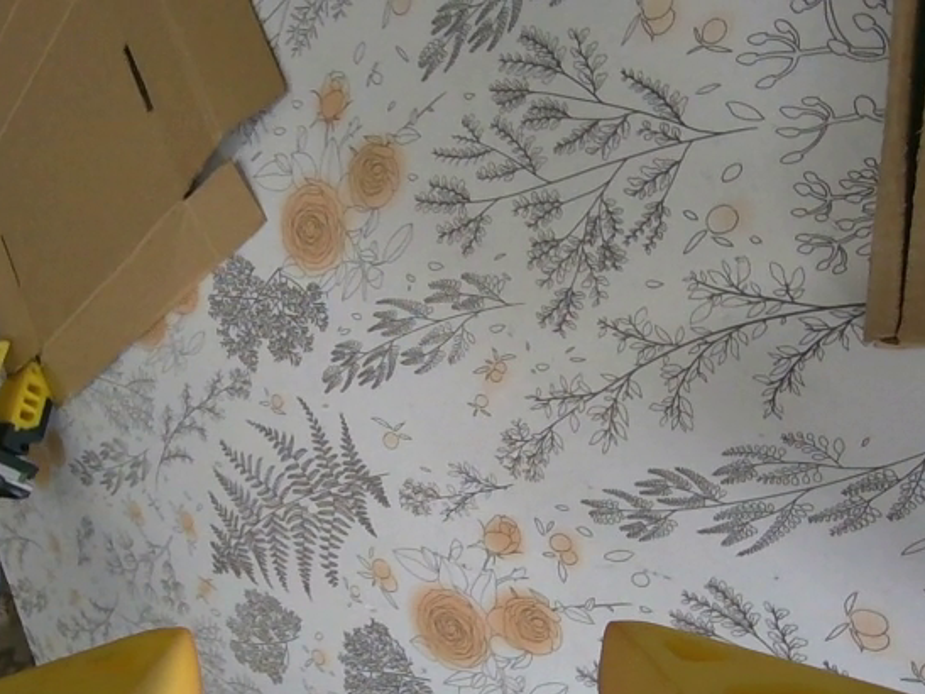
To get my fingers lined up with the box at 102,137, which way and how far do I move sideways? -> 16.3 centimetres left
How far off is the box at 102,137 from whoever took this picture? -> 37.1 centimetres
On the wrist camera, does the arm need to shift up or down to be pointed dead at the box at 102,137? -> up
